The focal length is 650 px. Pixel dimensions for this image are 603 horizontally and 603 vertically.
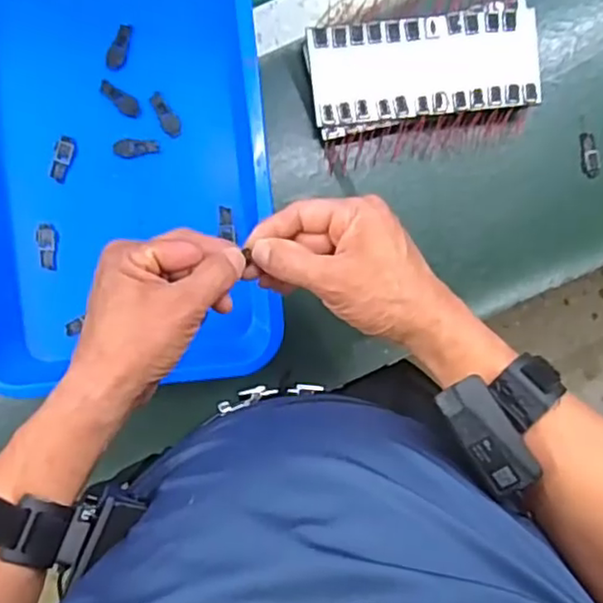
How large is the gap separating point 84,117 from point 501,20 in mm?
370

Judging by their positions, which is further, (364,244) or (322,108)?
(322,108)

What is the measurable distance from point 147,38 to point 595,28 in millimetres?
403

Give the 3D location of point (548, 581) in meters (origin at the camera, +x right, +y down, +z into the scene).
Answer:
(0.122, 0.138, 0.306)

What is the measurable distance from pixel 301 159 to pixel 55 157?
8.47 inches

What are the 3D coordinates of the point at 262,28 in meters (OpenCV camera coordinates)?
(-0.034, -0.239, 0.608)

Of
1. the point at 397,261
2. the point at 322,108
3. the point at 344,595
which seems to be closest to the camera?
the point at 344,595

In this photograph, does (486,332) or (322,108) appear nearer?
(486,332)

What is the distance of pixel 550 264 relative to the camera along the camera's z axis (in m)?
0.62

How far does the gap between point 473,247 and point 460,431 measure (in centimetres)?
29.7

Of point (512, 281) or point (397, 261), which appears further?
point (512, 281)

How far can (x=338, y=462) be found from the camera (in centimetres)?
34.3

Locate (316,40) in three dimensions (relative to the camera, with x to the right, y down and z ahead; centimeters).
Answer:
(1.4, -22.0, 57.9)

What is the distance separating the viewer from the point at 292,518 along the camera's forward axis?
0.31m

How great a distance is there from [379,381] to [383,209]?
24.9cm

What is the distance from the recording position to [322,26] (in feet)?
1.90

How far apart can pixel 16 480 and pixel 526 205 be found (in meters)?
0.49

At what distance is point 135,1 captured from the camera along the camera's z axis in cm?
58.7

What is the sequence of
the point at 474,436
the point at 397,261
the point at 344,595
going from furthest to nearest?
the point at 397,261, the point at 474,436, the point at 344,595

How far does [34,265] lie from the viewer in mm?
600

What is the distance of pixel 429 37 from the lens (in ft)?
1.91

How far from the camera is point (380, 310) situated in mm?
413

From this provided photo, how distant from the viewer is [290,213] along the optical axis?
43.8 cm
